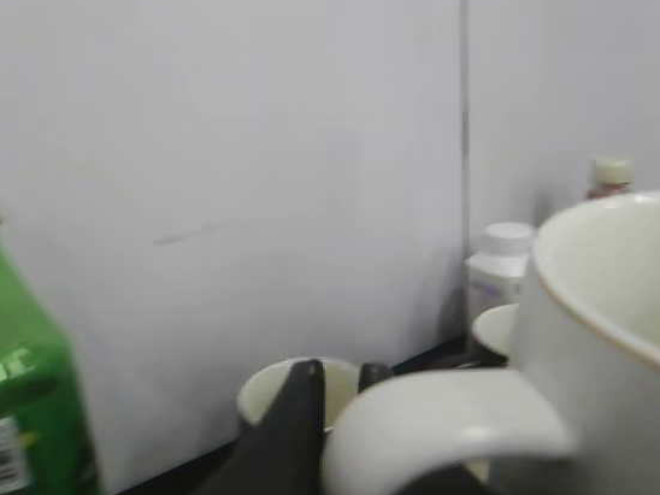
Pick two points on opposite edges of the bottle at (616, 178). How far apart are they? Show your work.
True size ≈ 3.4 cm
Opposite edges: (593, 178), (631, 178)
Size in pixels = 631 - 593 = 38 px
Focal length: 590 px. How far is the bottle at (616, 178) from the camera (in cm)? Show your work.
Distance from the camera = focal length × true size / size in pixels = 590 × 3.4 / 38 = 52.8 cm
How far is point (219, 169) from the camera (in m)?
0.386
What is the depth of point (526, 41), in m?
0.527
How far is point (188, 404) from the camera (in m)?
0.414
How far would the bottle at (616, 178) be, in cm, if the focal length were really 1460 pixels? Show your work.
Distance from the camera = focal length × true size / size in pixels = 1460 × 3.4 / 38 = 130.6 cm
